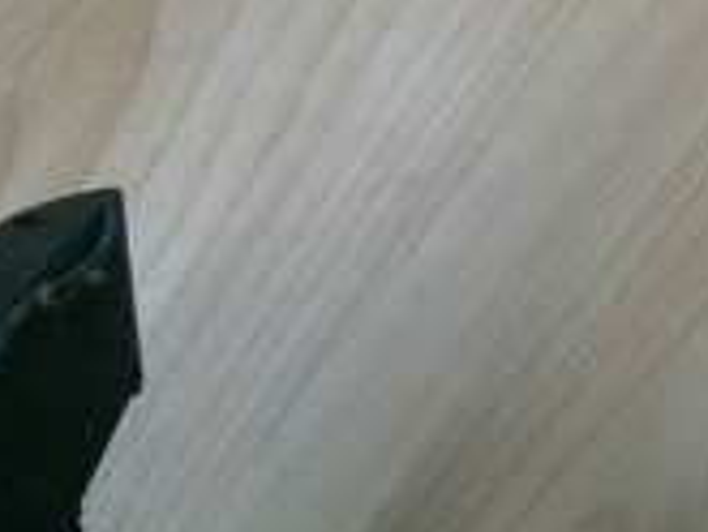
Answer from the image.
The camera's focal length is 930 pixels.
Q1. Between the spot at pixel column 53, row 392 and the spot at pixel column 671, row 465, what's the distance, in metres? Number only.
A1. 0.086

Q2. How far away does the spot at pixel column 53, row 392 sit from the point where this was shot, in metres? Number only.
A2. 0.084

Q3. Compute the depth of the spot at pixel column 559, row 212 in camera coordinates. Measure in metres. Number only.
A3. 0.147

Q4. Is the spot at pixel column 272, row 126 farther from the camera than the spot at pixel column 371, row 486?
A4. yes

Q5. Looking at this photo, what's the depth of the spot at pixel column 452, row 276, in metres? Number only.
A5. 0.147

